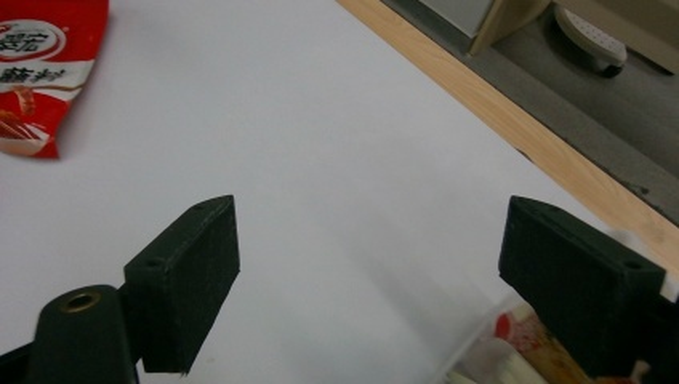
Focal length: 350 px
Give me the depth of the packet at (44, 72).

331 millimeters

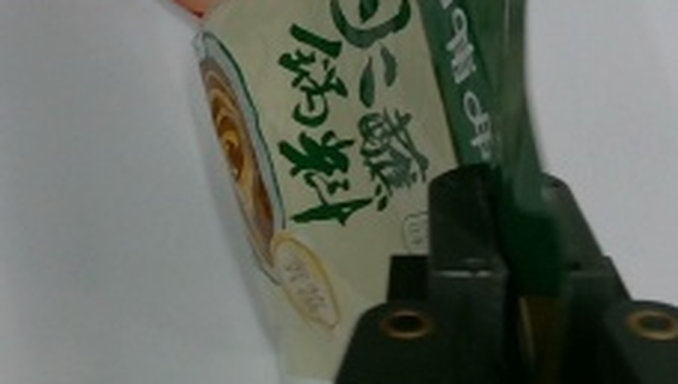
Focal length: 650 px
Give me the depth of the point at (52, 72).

241 millimeters

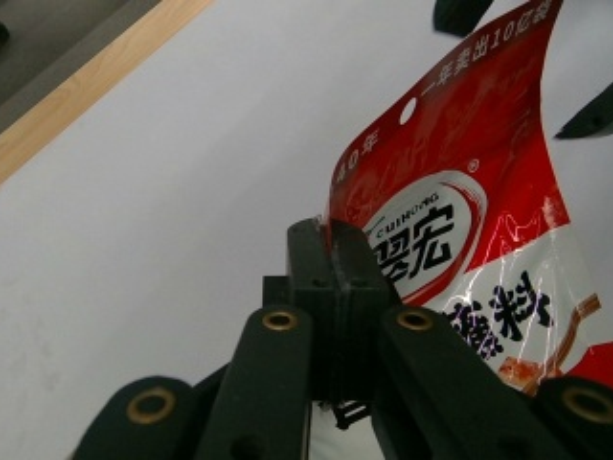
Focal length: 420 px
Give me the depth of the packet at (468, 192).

163 millimeters

